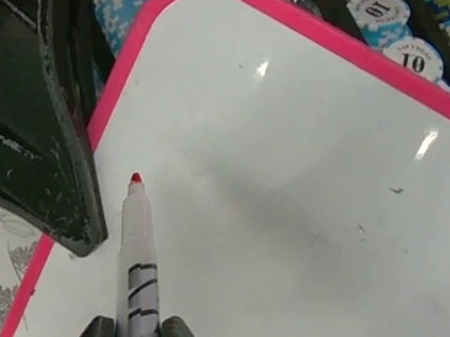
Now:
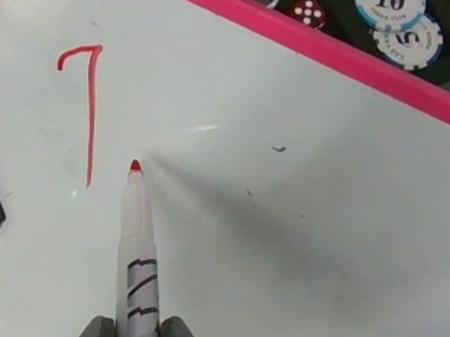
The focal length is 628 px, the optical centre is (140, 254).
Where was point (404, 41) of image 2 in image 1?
hidden
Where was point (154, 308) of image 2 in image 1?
on the gripper
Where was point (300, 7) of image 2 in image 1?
hidden
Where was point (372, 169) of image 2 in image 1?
out of view
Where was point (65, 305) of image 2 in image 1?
hidden
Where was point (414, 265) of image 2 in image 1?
out of view
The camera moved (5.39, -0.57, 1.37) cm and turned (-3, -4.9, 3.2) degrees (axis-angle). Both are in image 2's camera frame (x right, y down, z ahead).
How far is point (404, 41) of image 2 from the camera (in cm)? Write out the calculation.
Same point in image 1: hidden, so can't triangulate
Estimated depth: about 35.3 cm
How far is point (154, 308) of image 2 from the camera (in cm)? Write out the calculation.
Same point in image 1: it moves with the camera, so can't triangulate
Estimated depth: about 14.1 cm
